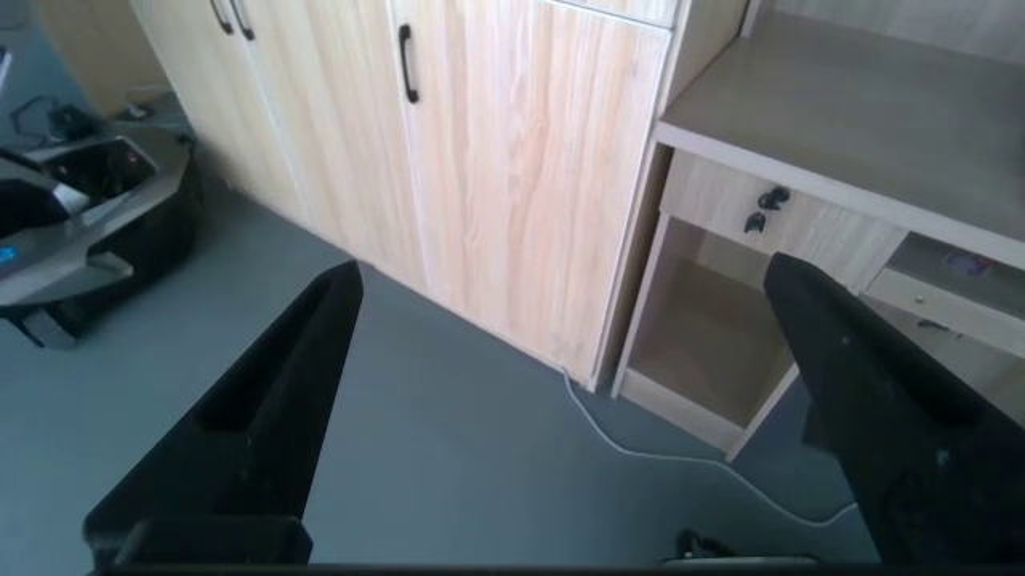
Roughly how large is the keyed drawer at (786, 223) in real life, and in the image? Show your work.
Physical span ≈ 27.5 cm
Opposite edges: (669, 178), (885, 262)
Span in the image = √((885 − 669)² + (262 − 178)²) = 232 px
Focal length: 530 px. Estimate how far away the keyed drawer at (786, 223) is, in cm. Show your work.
Distance from the camera = focal length × physical span / span in the image = 530 × 27.5 / 232 = 62.8 cm
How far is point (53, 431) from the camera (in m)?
1.06
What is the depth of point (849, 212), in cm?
61.2
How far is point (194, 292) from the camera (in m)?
1.28
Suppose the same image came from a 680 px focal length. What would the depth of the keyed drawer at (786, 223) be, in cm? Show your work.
Distance from the camera = focal length × physical span / span in the image = 680 × 27.5 / 232 = 80.6 cm
